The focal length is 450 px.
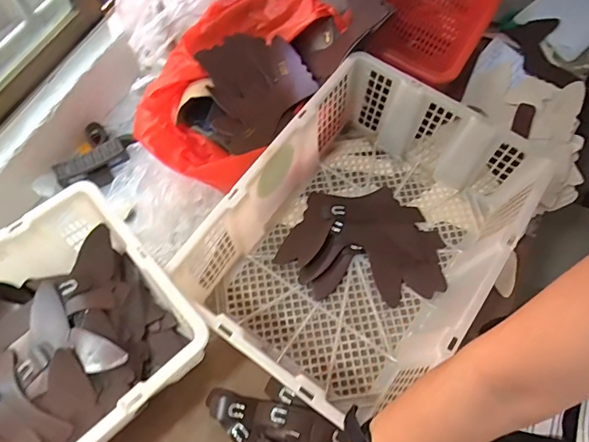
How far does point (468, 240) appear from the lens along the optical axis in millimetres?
769

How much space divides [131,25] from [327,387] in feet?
2.246

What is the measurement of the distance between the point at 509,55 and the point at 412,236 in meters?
0.430

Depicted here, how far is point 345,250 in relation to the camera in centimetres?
74.8

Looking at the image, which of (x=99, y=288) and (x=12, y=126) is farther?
(x=12, y=126)

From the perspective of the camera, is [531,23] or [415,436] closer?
[415,436]

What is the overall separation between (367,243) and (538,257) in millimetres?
1192

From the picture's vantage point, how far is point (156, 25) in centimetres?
72.3

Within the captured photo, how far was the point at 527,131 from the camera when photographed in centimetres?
86.1

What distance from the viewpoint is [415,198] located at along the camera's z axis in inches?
31.64

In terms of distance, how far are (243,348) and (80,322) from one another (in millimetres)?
244

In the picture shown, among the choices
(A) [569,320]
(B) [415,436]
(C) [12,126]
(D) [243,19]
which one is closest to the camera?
(A) [569,320]

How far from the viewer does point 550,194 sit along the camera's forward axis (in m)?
0.791

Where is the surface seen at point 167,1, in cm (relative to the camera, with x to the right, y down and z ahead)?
(-21.2, -36.6, 75.1)

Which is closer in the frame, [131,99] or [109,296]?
[109,296]

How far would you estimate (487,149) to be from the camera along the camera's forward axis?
728 mm

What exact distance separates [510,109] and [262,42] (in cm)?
48.5

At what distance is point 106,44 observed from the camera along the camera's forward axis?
806mm

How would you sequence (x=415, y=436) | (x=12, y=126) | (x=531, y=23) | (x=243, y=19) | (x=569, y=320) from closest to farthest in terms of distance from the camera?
(x=569, y=320) → (x=415, y=436) → (x=12, y=126) → (x=243, y=19) → (x=531, y=23)

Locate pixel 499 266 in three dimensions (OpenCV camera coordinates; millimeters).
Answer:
(263, 58, 588)

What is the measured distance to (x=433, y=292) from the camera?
736 millimetres

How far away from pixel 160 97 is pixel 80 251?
271mm

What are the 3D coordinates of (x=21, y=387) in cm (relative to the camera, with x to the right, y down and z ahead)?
(-36.0, 21.9, 59.8)
